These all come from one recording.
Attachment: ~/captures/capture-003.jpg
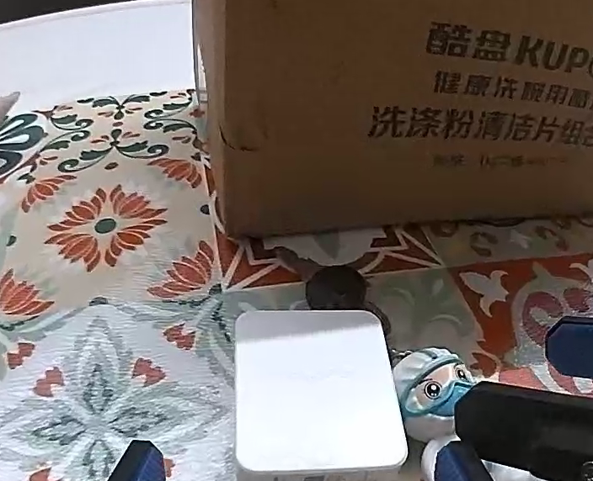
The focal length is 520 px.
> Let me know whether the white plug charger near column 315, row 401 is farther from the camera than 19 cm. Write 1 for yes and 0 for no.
0
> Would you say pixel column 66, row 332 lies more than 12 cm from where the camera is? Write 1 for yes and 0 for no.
1
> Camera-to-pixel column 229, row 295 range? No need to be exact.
approx. 19 cm
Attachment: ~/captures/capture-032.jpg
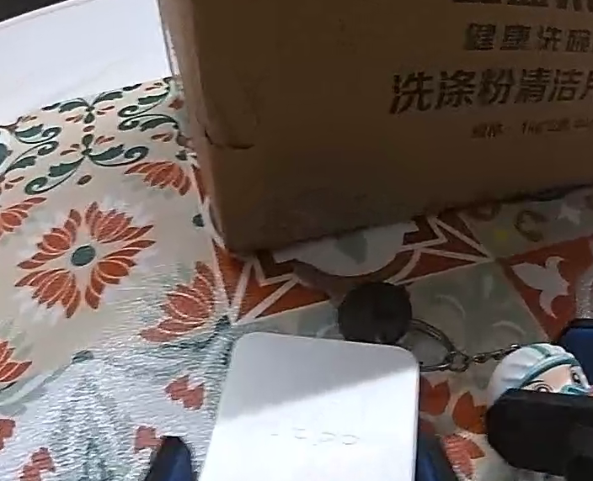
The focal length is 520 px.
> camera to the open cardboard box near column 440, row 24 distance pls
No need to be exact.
approx. 13 cm
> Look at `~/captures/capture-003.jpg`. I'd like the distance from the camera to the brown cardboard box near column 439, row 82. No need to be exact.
approx. 18 cm
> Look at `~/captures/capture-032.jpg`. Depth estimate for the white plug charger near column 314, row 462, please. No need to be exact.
approx. 10 cm
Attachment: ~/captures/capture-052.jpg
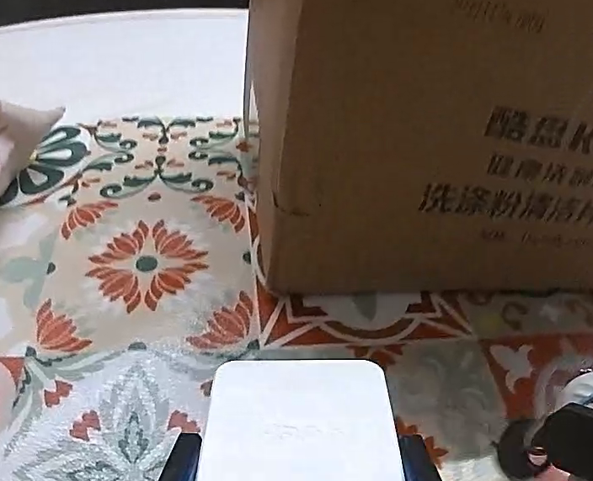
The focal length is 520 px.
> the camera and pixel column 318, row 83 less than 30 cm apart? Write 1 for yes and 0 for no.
1
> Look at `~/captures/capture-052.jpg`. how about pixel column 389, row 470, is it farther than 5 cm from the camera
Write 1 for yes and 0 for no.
1
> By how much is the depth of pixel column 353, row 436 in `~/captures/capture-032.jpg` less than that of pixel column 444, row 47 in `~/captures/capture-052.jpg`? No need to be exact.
4 cm
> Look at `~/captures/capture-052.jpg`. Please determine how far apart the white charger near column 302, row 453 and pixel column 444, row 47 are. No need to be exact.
approx. 12 cm
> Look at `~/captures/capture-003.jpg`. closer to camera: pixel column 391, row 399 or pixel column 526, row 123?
pixel column 391, row 399
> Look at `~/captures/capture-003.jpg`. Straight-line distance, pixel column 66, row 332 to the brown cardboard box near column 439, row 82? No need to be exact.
approx. 16 cm
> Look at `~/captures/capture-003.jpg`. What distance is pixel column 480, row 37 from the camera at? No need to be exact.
approx. 17 cm
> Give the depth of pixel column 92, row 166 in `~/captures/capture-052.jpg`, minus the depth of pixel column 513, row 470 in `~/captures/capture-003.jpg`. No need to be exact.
14 cm
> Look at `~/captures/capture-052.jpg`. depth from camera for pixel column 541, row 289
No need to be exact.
approx. 24 cm
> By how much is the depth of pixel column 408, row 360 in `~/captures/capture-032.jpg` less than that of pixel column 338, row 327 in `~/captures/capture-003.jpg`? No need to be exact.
4 cm
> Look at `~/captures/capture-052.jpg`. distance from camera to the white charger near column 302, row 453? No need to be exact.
approx. 10 cm
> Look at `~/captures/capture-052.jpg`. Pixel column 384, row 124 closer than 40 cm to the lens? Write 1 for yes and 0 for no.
1
